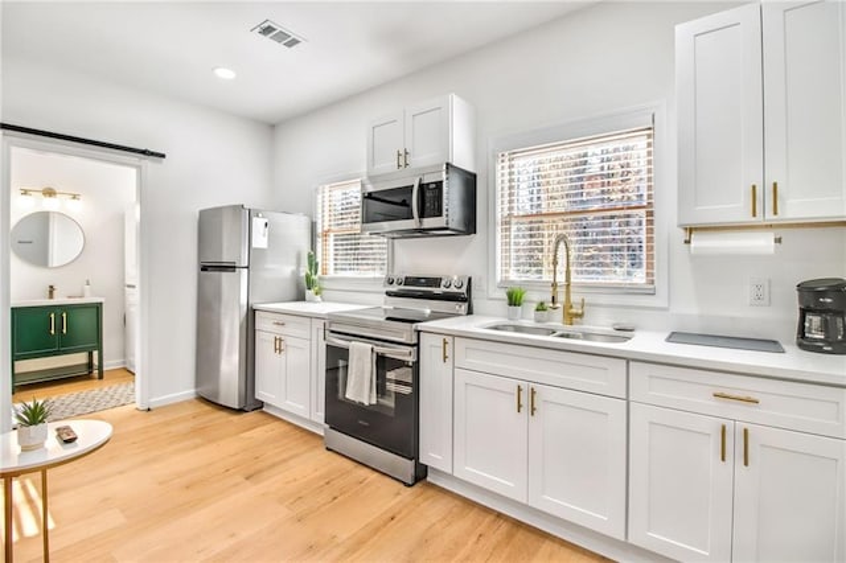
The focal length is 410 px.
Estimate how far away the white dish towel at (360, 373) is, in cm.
257.6
